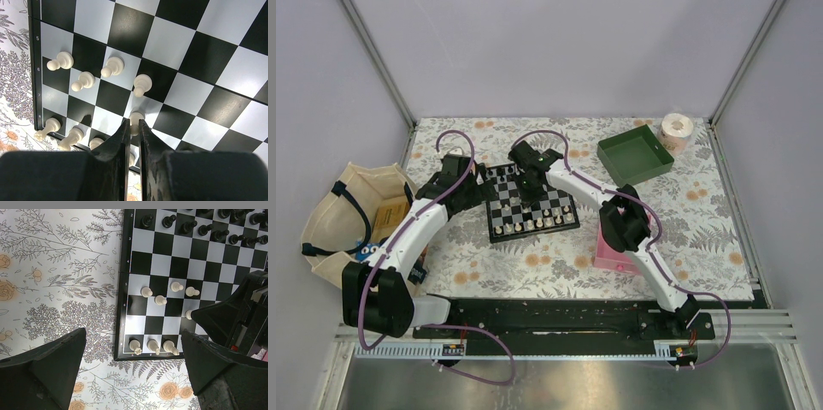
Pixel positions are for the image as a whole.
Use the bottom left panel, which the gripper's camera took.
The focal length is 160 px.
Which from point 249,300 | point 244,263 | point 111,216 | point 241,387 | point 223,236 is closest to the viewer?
point 241,387

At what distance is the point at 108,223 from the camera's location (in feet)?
0.784

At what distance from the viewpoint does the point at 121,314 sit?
253mm

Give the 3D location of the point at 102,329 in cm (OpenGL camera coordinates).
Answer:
(-5.3, -3.1, -26.8)

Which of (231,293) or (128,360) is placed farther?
(231,293)

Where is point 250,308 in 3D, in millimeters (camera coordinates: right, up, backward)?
(112, 3, -156)

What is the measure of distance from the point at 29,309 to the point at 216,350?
0.816 ft

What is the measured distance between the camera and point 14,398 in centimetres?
6.4

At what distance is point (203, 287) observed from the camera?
0.910 feet

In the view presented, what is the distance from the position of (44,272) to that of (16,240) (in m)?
0.052

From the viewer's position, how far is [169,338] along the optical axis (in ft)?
0.923

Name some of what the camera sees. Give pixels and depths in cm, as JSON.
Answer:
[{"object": "flowered table", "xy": [63, 272], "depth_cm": 23.7}]

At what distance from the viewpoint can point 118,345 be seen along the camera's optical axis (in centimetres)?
26.1

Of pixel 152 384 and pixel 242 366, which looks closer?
pixel 242 366

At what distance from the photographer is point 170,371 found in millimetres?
315

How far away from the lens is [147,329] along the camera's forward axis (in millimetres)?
268

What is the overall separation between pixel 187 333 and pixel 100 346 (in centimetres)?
17.7

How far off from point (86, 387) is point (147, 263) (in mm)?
231
